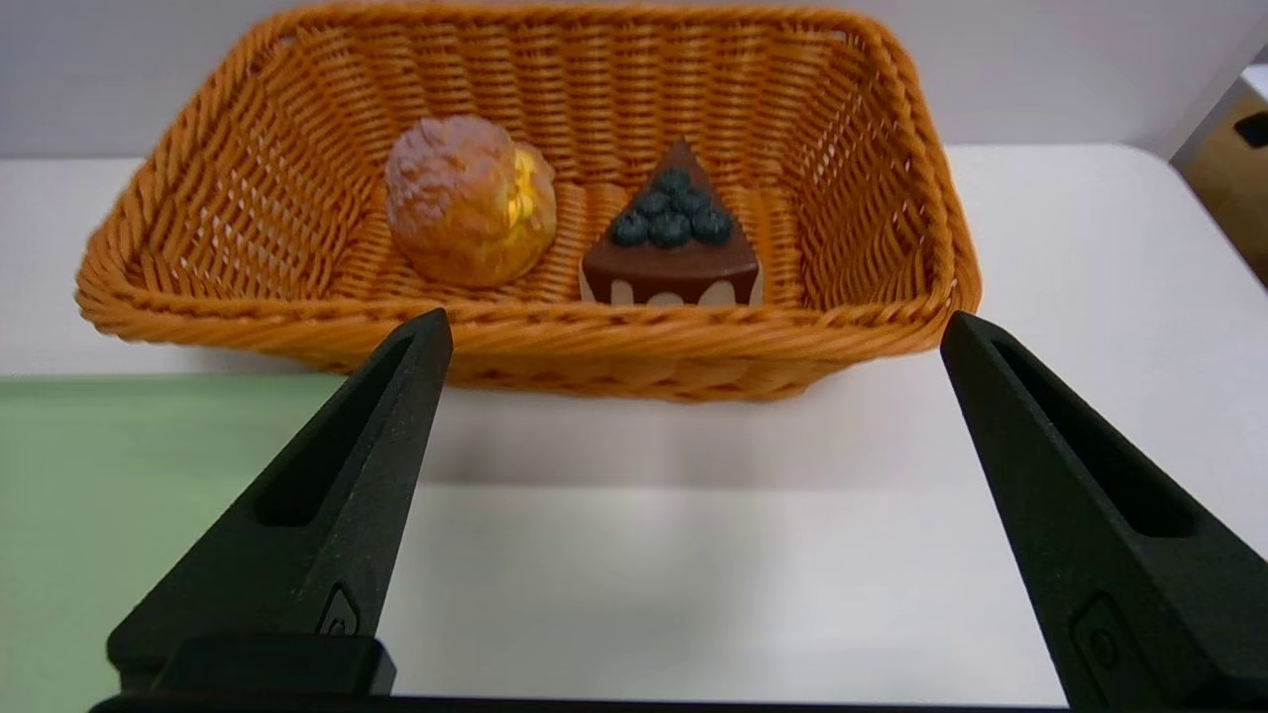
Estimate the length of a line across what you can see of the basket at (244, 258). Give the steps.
Actual span ≈ 29.4 cm
Opposite edges: (119, 196), (959, 206)
Span in pixels = sqrt((959 - 119)^2 + (206 - 196)^2) = 840 px
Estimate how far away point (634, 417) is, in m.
0.281
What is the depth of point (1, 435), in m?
0.274
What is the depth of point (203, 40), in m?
0.330
